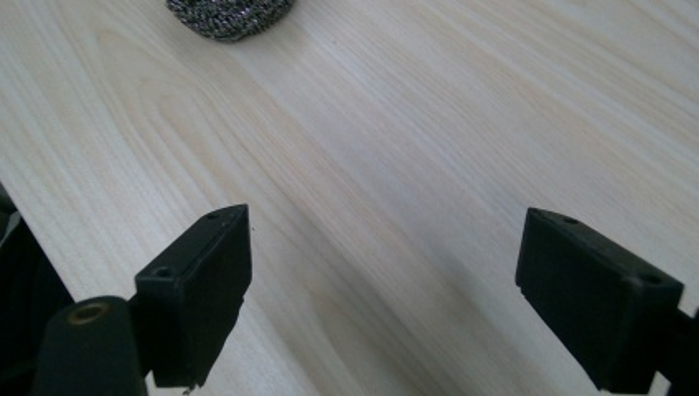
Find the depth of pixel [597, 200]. about 5.2 inches
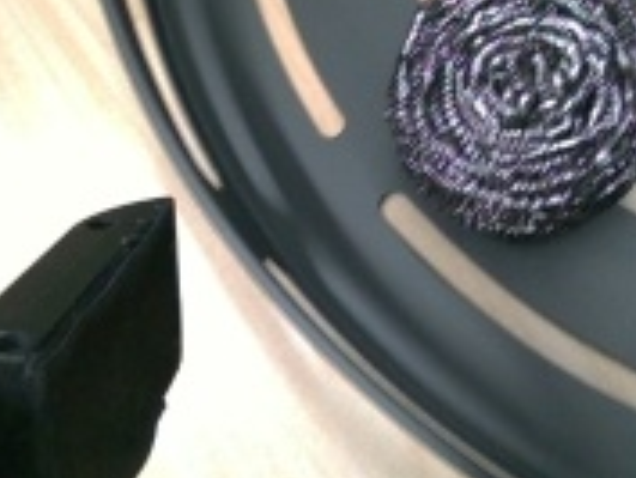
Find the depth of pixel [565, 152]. about 5.8 inches
